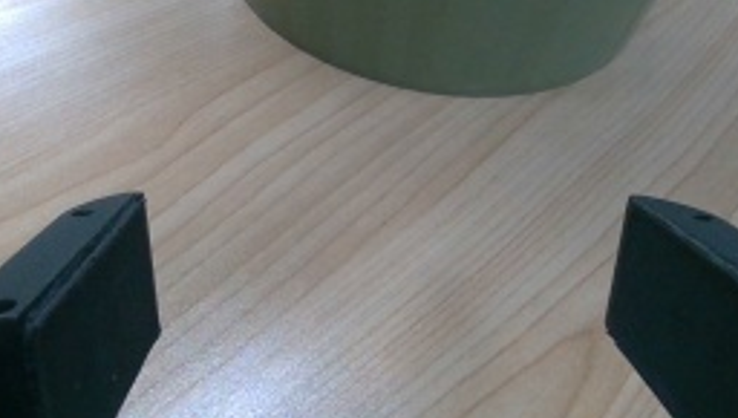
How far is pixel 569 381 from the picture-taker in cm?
14.9

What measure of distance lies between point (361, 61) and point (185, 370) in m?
0.116

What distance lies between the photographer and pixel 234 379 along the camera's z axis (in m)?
0.141

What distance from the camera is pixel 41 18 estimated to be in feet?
0.712

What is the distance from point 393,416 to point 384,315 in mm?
26

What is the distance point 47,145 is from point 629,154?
17.8cm

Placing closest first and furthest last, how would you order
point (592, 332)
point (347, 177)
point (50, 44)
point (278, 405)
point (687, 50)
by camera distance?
point (278, 405) < point (592, 332) < point (347, 177) < point (50, 44) < point (687, 50)

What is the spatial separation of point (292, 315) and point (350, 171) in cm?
5.2

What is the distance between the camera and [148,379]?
13.8 centimetres

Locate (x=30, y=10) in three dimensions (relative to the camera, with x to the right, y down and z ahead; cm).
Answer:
(-11.9, -7.0, 21.9)

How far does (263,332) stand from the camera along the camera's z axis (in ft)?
0.489

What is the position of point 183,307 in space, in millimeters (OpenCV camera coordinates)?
(-46, 24, 151)

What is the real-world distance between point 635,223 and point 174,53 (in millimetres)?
164

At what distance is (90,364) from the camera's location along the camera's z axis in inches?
3.22

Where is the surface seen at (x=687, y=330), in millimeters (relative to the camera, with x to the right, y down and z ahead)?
(46, 17, 90)

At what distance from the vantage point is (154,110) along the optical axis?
0.635ft

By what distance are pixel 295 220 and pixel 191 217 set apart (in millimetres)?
28

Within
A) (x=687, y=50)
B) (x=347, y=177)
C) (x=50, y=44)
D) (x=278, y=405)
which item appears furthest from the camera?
(x=687, y=50)

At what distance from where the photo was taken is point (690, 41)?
9.79 inches

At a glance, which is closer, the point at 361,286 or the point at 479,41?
the point at 361,286

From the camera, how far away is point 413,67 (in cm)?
20.5

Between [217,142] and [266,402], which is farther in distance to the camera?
[217,142]

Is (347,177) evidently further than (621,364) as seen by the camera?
Yes
